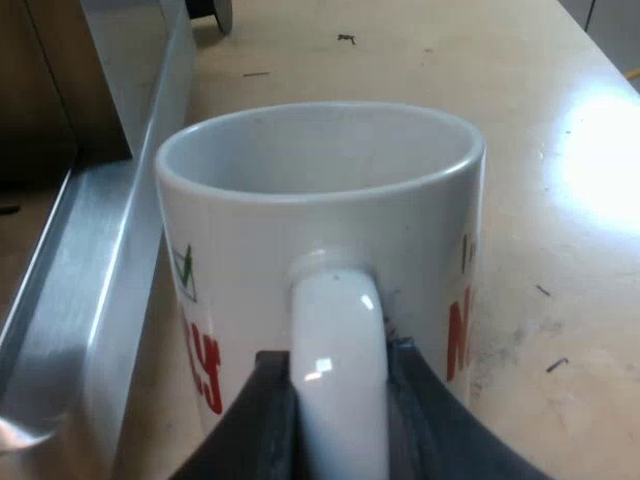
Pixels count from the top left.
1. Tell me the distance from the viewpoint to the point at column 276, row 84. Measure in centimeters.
around 41.3 cm
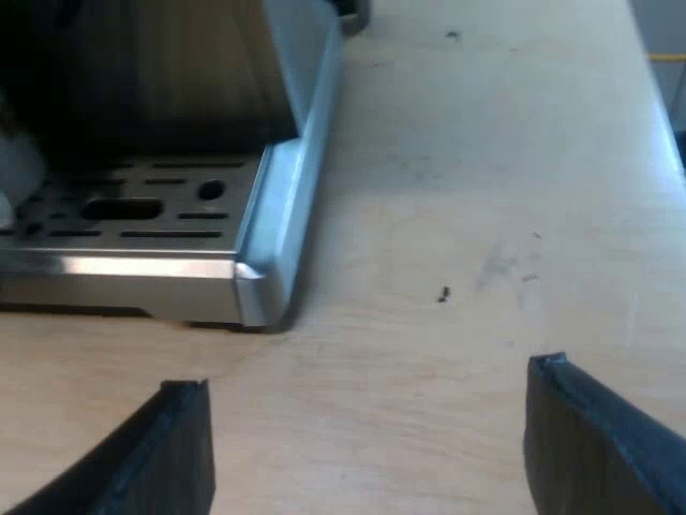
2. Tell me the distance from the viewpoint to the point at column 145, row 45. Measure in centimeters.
around 41.9 cm
